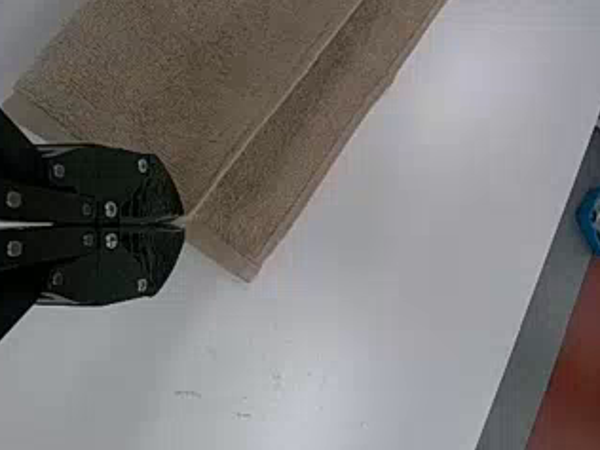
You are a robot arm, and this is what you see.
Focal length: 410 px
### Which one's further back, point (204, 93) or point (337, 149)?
point (337, 149)

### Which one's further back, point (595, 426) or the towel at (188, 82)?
point (595, 426)

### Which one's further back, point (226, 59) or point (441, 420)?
point (441, 420)

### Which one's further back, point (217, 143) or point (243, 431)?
point (243, 431)

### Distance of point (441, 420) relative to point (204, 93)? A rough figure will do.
roughly 15 in

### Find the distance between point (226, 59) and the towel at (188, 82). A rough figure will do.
roughly 1 in

